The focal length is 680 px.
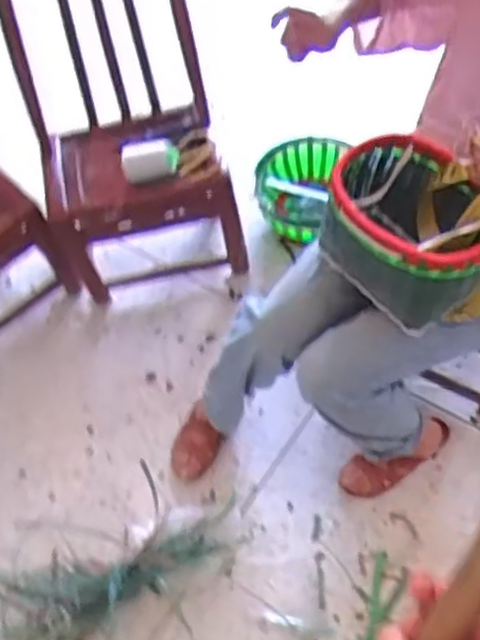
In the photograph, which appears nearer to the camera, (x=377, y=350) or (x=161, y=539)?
(x=377, y=350)

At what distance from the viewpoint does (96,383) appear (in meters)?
1.503

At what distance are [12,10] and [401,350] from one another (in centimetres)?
108.7

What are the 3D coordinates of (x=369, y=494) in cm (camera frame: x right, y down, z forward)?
(25.6, 34.5, 129.6)

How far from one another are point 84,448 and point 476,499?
825 mm

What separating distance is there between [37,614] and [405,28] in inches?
48.85

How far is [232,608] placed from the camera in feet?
3.987

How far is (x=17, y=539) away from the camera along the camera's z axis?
1.352 meters

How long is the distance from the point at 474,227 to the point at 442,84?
29.8cm

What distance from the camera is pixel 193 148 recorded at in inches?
61.26

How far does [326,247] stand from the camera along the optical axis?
105.5 centimetres

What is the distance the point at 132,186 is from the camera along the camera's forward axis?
4.866 ft

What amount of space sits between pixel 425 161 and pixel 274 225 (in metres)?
0.656

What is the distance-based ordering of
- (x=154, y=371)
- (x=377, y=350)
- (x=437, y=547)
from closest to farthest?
(x=377, y=350), (x=437, y=547), (x=154, y=371)

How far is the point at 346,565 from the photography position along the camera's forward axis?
1235mm

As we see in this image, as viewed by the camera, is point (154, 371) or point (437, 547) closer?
point (437, 547)

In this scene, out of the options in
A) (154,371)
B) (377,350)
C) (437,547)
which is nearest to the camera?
(377,350)

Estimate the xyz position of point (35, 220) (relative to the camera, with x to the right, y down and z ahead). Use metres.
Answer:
(-0.429, -0.203, 1.508)

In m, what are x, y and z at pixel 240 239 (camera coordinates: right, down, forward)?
(0.004, -0.187, 1.668)

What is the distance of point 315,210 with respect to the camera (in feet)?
5.710

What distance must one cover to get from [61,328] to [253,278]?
1.592 feet

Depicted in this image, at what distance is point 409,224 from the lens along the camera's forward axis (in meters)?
1.116

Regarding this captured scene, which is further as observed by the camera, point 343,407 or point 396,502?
point 396,502
